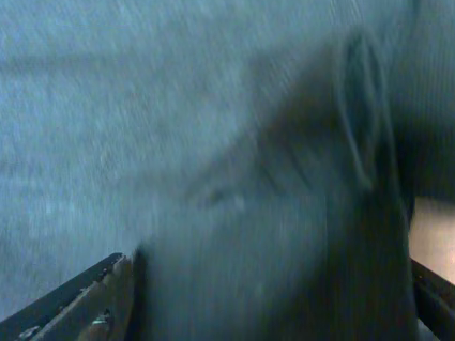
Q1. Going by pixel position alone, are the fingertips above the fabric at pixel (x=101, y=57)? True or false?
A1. False.

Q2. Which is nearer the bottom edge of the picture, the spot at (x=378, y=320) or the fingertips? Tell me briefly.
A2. The spot at (x=378, y=320) is nearer the bottom of the picture than the fingertips.

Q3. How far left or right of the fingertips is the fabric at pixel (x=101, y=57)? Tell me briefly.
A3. 1.9 in left, approximately.

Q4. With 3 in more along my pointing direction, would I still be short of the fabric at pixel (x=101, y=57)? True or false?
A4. False

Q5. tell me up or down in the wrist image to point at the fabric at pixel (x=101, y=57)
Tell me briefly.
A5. Head up to aim at the fabric at pixel (x=101, y=57).

